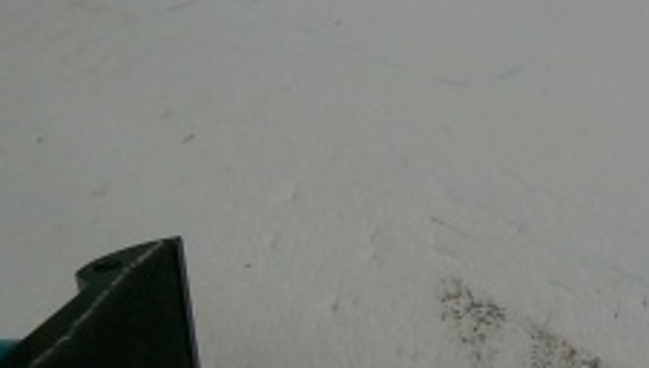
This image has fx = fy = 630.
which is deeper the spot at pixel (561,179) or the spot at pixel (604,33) The spot at pixel (604,33)
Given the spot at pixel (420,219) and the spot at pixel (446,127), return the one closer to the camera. The spot at pixel (420,219)
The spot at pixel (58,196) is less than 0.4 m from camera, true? Yes
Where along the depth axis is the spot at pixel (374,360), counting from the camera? 0.153 m
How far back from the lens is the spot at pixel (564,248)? 0.178 m
